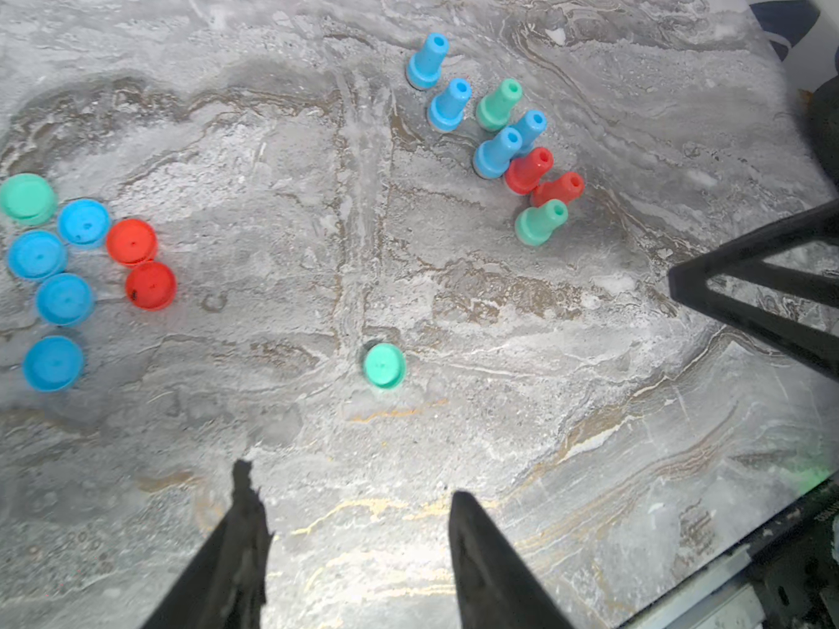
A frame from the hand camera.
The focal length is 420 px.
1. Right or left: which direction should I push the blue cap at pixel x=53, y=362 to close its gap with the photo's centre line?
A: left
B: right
B: right
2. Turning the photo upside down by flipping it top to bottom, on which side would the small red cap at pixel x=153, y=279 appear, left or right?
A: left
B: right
A: left
